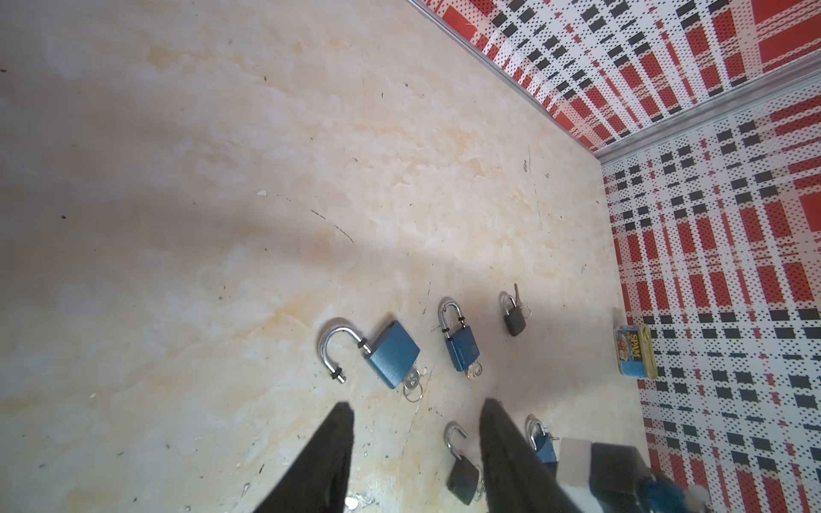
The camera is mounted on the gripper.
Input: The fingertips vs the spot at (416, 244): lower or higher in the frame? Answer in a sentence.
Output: The fingertips are lower in the frame.
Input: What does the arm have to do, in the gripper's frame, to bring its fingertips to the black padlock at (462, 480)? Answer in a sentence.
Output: 4.8 centimetres right, 23.4 centimetres down and 10.3 centimetres forward to get there.
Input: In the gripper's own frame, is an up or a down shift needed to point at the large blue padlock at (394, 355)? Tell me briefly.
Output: Move down.
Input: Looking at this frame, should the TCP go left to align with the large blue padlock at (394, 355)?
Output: yes
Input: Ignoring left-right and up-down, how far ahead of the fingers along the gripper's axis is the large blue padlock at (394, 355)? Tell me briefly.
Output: The large blue padlock at (394, 355) is 13.9 centimetres ahead.
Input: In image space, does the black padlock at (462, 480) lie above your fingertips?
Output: No.
